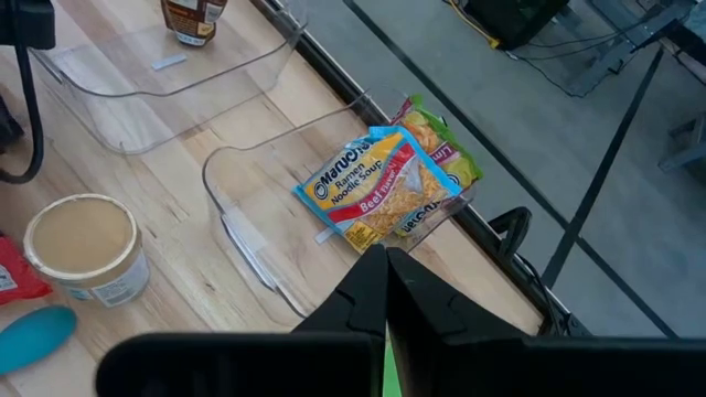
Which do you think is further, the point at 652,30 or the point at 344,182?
the point at 652,30

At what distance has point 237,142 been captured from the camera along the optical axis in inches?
16.74

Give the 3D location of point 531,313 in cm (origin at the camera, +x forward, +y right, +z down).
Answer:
(48.9, 24.5, 15.6)

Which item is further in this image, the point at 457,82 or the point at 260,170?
the point at 457,82

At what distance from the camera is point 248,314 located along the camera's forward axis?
348 mm

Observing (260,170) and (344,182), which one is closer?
(344,182)

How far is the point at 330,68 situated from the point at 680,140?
3.854 metres

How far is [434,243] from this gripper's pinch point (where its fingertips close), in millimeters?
378

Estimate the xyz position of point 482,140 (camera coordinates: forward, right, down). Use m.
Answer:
(2.080, 0.755, -0.346)

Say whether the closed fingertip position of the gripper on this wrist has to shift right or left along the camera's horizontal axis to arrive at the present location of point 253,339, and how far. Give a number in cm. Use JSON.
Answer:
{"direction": "left", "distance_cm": 2.0}

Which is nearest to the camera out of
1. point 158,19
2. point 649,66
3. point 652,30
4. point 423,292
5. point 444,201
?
point 423,292

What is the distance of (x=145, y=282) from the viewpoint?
30.8cm

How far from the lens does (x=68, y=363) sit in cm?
28.0

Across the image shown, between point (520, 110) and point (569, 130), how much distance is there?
0.453m

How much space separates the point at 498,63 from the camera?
2.534m

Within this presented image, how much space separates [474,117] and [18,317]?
220.1 centimetres

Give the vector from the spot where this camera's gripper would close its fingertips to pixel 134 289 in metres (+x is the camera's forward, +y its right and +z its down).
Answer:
(0.181, -0.189, 0.054)

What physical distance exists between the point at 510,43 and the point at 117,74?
2.797m

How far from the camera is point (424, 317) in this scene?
0.065m

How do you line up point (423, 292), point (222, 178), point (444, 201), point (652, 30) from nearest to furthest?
1. point (423, 292)
2. point (444, 201)
3. point (222, 178)
4. point (652, 30)

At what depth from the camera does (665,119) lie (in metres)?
3.265

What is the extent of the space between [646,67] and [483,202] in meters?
3.286

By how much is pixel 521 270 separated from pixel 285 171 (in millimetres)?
348

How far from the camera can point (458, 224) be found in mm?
500

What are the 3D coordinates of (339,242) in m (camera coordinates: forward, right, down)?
(0.421, -0.016, 0.049)

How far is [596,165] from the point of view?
2453 mm

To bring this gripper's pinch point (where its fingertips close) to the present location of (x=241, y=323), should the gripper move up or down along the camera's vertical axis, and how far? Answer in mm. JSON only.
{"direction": "down", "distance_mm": 100}
